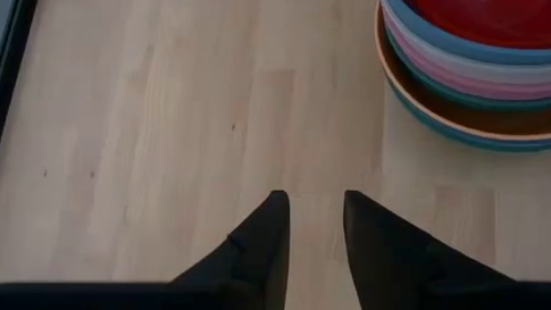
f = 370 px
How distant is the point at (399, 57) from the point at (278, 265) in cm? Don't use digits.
twenty centimetres
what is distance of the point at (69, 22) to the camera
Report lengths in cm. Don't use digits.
forty-nine centimetres
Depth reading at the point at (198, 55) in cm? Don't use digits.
forty-one centimetres
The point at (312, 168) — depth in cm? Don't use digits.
thirty-four centimetres
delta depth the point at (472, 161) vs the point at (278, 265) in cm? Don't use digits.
twenty-two centimetres
